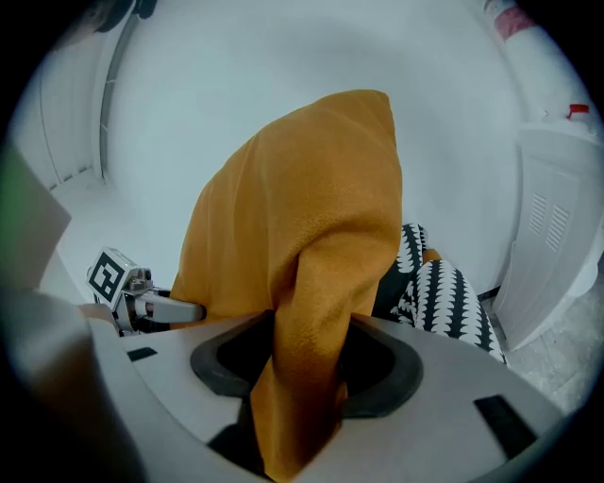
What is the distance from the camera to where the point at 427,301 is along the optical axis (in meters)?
0.266

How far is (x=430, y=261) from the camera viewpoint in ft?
1.083

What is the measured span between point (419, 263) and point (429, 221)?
0.461 feet

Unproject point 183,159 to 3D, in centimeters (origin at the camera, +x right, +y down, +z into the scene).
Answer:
(-57.1, -38.4, 50.5)

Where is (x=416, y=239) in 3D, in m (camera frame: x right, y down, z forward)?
(0.317, -0.004, 0.340)

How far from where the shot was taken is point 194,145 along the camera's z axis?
456mm

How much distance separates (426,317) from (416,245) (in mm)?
192

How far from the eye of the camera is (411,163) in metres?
0.304

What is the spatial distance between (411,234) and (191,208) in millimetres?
963

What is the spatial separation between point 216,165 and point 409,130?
0.657 m

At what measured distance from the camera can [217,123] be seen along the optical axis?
0.389 meters

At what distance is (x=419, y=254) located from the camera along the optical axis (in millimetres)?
340

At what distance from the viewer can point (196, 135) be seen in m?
0.430

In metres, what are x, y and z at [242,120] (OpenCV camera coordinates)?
(-0.204, -0.399, 0.368)

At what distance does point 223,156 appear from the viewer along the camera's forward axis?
45.2 cm

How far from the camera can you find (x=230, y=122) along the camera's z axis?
37.9cm
